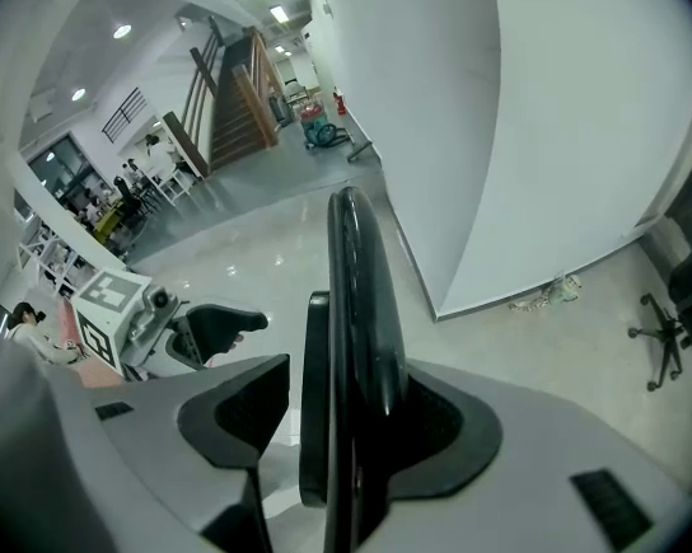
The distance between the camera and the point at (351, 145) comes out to 1.70 m.
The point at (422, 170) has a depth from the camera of 0.60 m.
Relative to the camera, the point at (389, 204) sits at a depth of 1.42 m.
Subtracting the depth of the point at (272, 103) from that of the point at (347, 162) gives -1.25 m.
